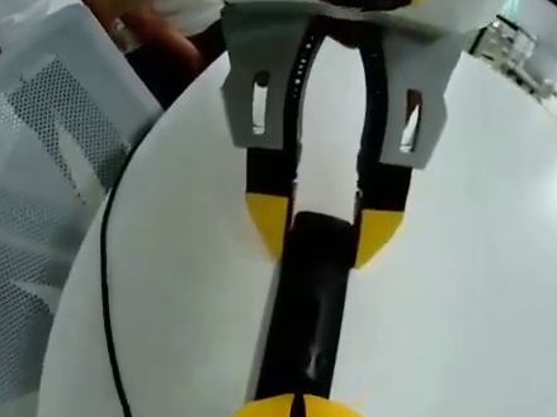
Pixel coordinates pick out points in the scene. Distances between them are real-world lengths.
<question>Measure how far point x=282, y=408 and point x=368, y=298 are from each other.</question>
<answer>Estimated: 89 millimeters.</answer>
<question>Which is the more distant of point x=282, y=408 and point x=520, y=330?</question>
<answer>Point x=520, y=330, by depth.</answer>
<question>Point x=319, y=127 — depth?</question>
<answer>Close to 224 millimeters.</answer>
<question>Report the depth value at point x=227, y=271.</question>
<answer>Somewhere near 155 millimeters.</answer>
<question>Please tell me the depth of point x=496, y=406 as seen from the camera.</question>
<answer>Point x=496, y=406 sits about 103 millimeters away.</answer>
<question>How far away from the viewer does point x=387, y=350 sit?</question>
<answer>130 millimeters.</answer>
<question>Find the distance between point x=319, y=127 and point x=227, y=271.</question>
<answer>Roughly 144 millimeters.</answer>
<question>How far is point x=387, y=350 away from point x=496, y=406?</question>
<answer>Estimated: 110 millimeters.</answer>
